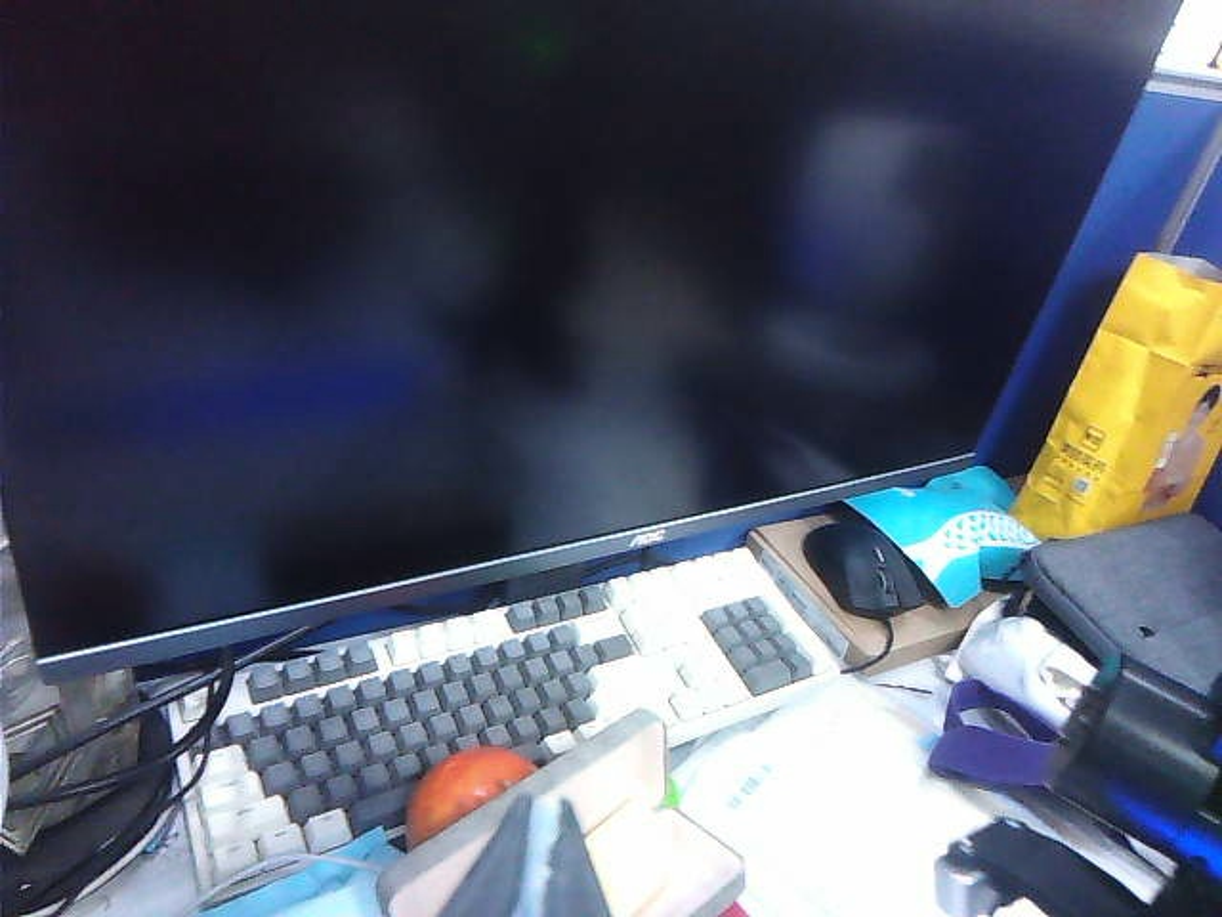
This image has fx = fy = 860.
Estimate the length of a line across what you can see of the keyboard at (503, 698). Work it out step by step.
Real span ≈ 43.0 cm
Edges: (195, 787), (797, 615)
Span in pixels = √((797 − 195)² + (787 − 615)²) = 626 px
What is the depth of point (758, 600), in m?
0.690
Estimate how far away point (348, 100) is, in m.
0.301
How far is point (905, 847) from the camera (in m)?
0.563
